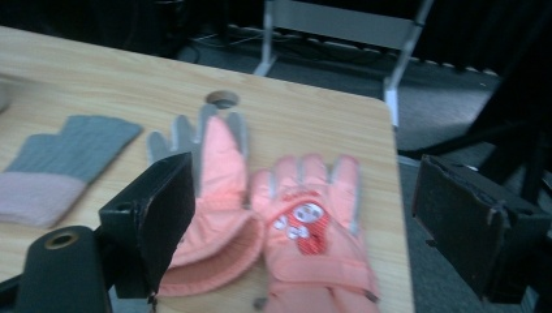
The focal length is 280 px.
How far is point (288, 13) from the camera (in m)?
1.513
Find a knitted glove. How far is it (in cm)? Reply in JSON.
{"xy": [60, 161], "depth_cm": 29.5}
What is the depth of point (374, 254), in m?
0.262
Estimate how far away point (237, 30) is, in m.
1.951
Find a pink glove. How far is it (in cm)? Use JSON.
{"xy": [305, 201], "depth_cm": 23.7}
